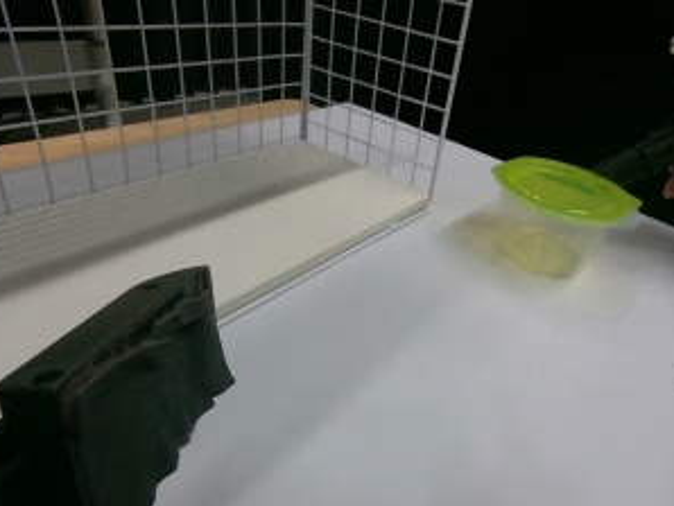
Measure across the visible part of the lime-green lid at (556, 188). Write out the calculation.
True size ≈ 10.5 cm
Opposite edges: (494, 168), (629, 213)
Size in pixels = √((629 − 494)² + (213 − 168)²) = 142 px
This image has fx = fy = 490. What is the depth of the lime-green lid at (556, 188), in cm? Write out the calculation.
Distance = focal length × true size / size in pixels = 490 × 10.5 / 142 = 36.2 cm
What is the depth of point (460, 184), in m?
0.503
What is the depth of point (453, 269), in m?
0.367
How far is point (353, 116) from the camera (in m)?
0.626
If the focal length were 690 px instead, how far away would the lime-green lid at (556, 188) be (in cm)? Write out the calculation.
Distance = focal length × true size / size in pixels = 690 × 10.5 / 142 = 51.0 cm
